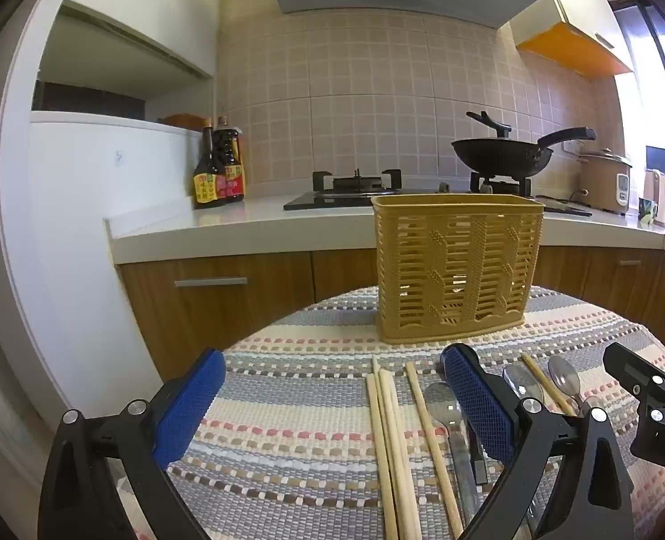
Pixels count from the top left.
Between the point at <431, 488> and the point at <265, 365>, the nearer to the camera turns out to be the point at <431, 488>.
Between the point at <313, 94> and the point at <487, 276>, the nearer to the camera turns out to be the point at <487, 276>.
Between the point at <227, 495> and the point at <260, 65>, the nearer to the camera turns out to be the point at <227, 495>.
